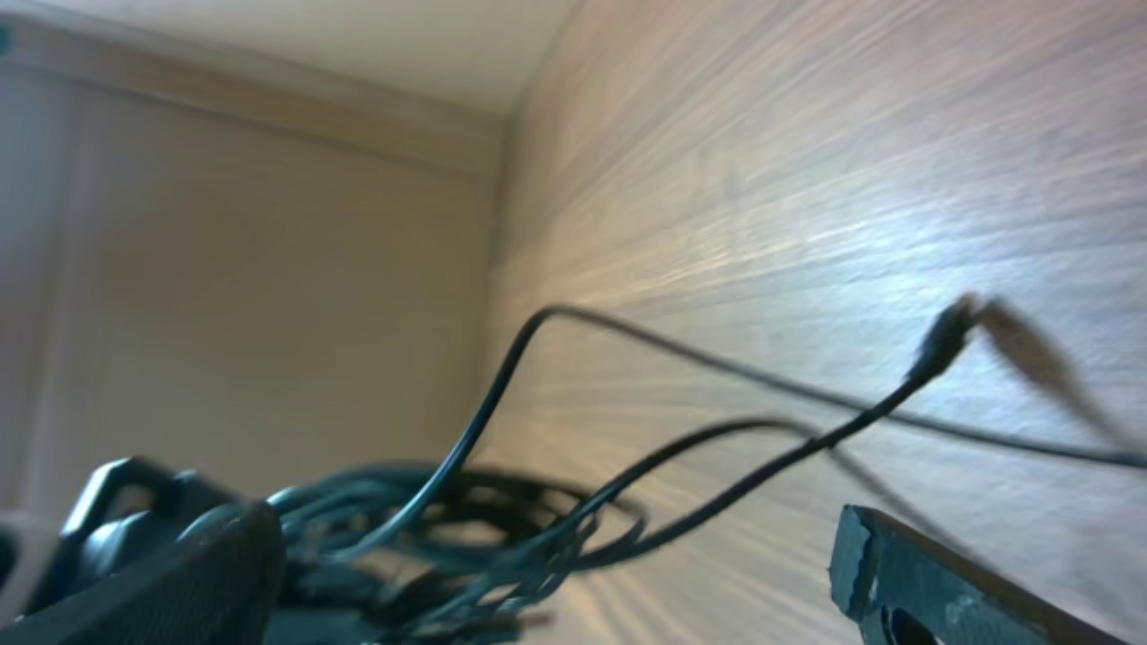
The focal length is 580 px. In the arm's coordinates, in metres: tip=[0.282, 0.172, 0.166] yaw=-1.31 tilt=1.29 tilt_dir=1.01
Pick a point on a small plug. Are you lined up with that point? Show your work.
Small plug: pixel (945, 339)
Going straight down, the gripper lands: right of the picture
Error right in the picture ≈ -0.046 m
Error up in the picture ≈ 0.072 m
Picture right, in the arm's axes = (cos(yaw), sin(yaw)) = (cos(-1.31), sin(-1.31)) = (0.258, -0.966)
Picture up, in the arm's axes = (-sin(yaw), cos(yaw)) = (0.966, 0.258)
Move = error right × picture right + error up × picture up = -0.046 × (0.258, -0.966) + 0.072 × (0.966, 0.258) = (0.058, 0.063) m
Goal = tip + move = (0.282, 0.172) + (0.058, 0.063) = (0.340, 0.235) m
Distance to move = √(0.058² + 0.063²) = 0.086 m
Lined up (within 0.02 m)? 0.086 ≥ 0.02, so no
